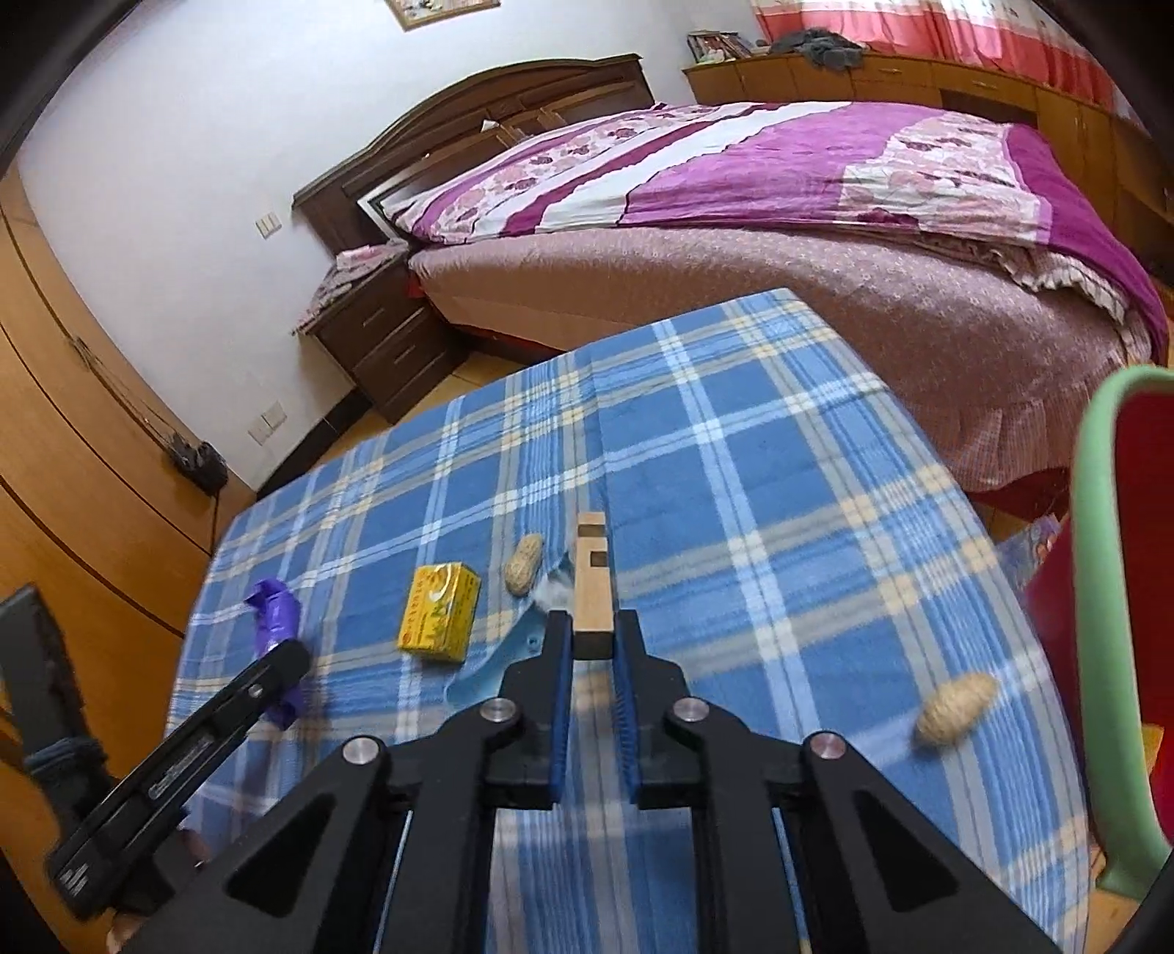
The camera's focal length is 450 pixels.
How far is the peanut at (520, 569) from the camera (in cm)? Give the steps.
Real size ≈ 2.9 cm
Endpoints: (511, 594), (535, 533)
Size in the image = √((535 - 511)² + (594 - 533)²) = 66 px
Depth = focal length × real size / size in the image = 450 × 2.9 / 66 = 19.8 cm
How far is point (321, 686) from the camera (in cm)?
19.7
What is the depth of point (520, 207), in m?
1.048
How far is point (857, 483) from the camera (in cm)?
15.7
